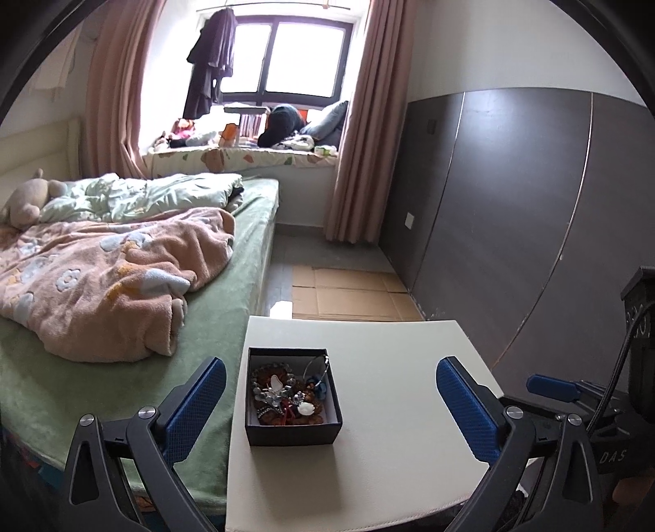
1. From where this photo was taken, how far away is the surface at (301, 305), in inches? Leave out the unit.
49.1
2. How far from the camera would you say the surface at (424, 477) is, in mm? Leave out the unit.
231
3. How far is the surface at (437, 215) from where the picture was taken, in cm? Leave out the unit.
120.2
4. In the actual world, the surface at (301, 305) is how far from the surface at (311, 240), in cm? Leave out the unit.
82.0
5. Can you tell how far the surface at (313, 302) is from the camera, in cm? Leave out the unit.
128.5
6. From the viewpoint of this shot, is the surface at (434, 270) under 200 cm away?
Yes
